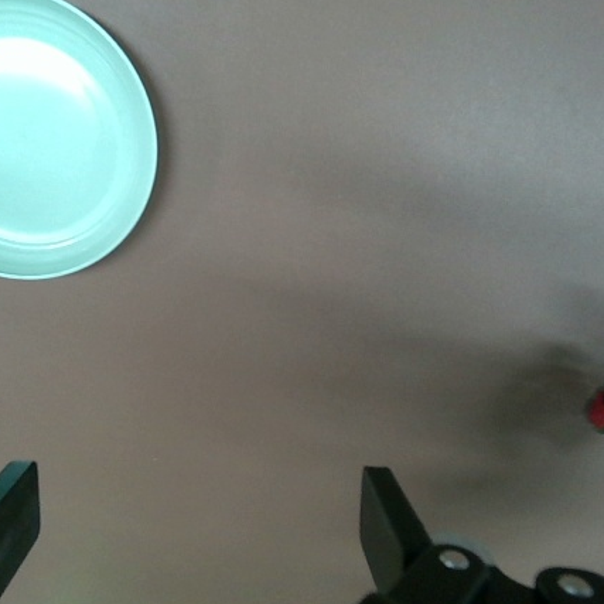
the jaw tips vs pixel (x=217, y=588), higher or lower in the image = higher
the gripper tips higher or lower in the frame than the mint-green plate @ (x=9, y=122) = lower
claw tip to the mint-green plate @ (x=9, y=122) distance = 32.8 centimeters
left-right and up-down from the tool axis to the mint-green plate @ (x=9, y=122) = 15.2 centimeters to the left, 16.2 centimeters up
